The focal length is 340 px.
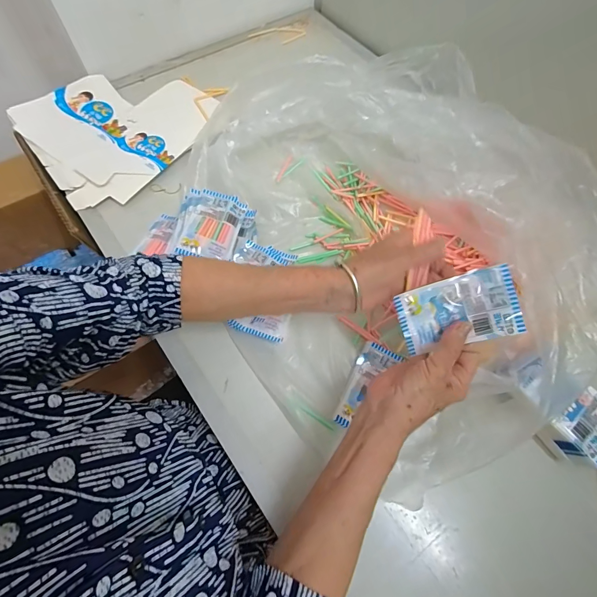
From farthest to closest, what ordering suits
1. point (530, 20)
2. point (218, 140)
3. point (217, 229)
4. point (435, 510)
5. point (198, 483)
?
point (530, 20)
point (218, 140)
point (217, 229)
point (435, 510)
point (198, 483)

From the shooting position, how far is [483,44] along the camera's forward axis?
24.31 inches

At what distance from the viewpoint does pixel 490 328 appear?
12.65 inches

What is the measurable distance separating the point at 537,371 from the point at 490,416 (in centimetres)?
7.1

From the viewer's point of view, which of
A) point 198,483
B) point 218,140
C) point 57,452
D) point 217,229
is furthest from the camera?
point 218,140

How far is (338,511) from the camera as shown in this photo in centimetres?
28.3

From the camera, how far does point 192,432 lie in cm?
42.1

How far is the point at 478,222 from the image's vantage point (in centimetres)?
45.4

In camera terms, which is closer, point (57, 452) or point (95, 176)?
point (57, 452)

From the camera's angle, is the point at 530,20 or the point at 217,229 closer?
the point at 217,229

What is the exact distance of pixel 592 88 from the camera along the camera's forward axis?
2.008 ft

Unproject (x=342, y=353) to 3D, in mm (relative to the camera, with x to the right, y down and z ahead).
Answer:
(56, 69, 432)

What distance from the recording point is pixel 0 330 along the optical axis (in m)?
0.208

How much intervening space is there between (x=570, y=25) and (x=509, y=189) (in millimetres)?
382

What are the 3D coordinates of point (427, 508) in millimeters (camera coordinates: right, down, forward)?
(137, 223, 366)

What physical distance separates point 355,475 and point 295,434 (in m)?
0.110

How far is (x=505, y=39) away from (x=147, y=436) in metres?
0.815

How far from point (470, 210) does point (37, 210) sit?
2.470ft

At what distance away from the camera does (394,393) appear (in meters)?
0.304

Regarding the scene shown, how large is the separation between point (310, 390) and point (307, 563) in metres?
0.173

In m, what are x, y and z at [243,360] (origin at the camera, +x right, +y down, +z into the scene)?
(-0.068, 0.076, 0.426)

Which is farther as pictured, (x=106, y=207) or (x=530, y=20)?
(x=530, y=20)

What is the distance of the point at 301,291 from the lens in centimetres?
33.8
